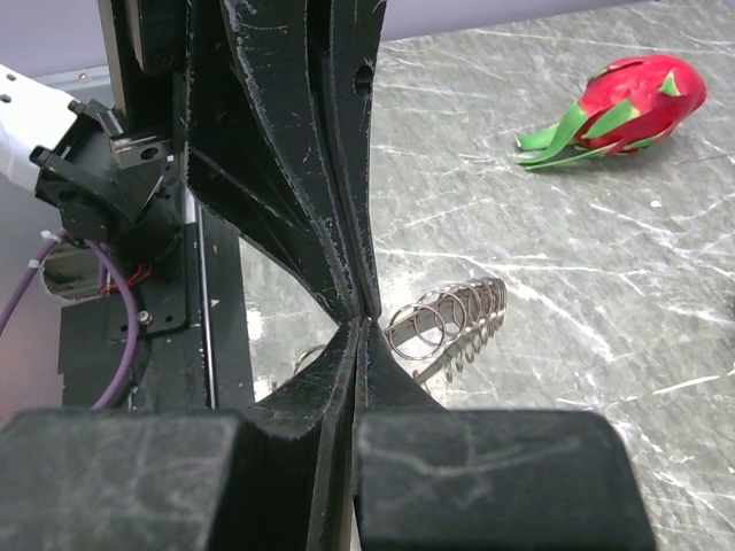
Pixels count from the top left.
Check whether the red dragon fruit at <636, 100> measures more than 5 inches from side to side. No.
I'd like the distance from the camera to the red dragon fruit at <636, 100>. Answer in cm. Maybe 43.1 centimetres.
